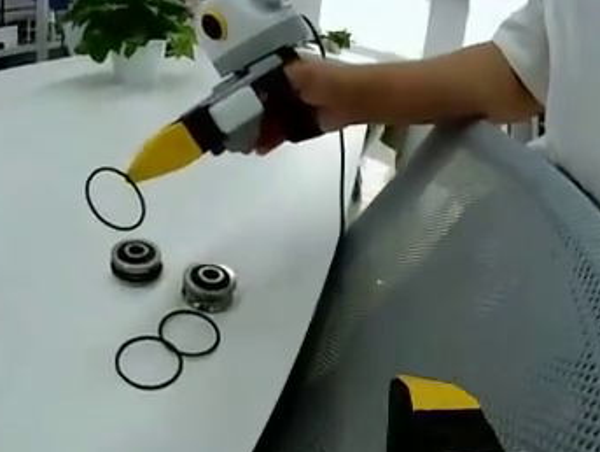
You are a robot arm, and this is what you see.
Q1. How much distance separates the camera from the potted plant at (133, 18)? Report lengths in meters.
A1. 0.73 meters

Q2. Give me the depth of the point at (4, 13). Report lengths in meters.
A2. 1.80 meters

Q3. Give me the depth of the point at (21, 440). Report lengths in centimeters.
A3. 14 centimeters

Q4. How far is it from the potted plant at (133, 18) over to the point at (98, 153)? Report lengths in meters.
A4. 0.50 meters

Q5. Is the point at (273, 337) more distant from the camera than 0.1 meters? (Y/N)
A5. Y

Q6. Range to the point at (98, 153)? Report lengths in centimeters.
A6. 46 centimeters

